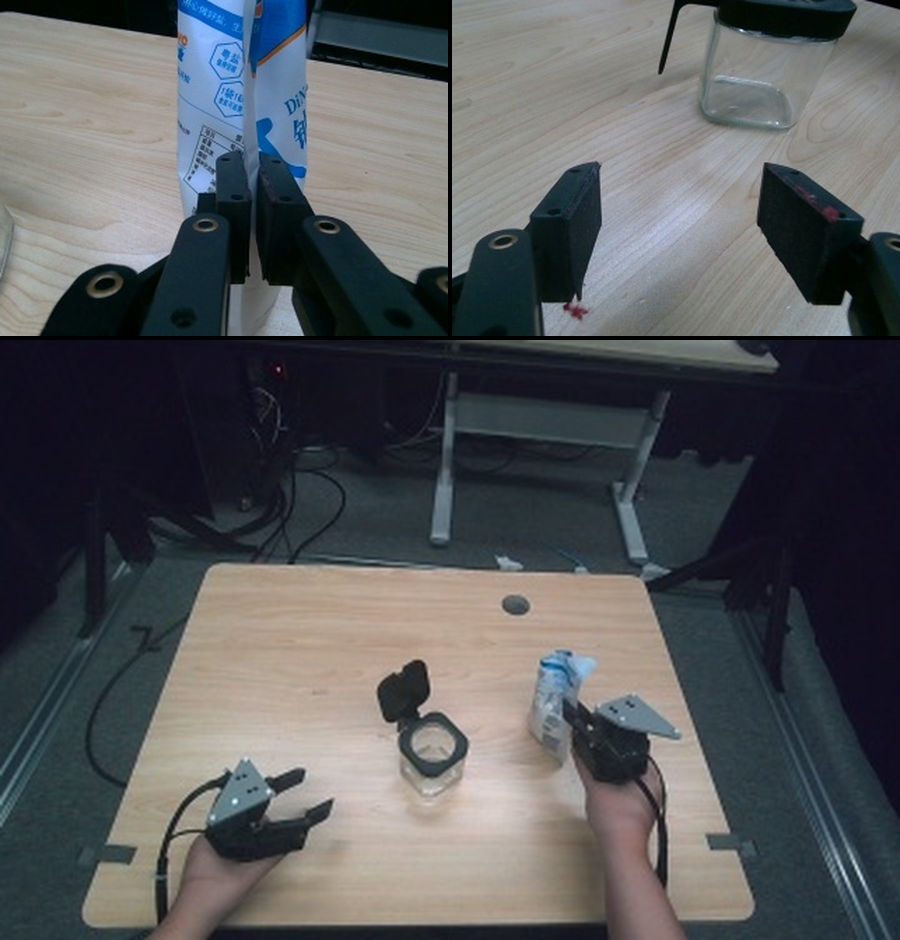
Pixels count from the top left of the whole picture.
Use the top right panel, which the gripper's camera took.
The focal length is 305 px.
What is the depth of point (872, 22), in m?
0.40
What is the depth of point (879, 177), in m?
0.19
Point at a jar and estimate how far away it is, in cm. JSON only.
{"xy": [754, 80], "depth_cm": 18.9}
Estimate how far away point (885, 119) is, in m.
0.24
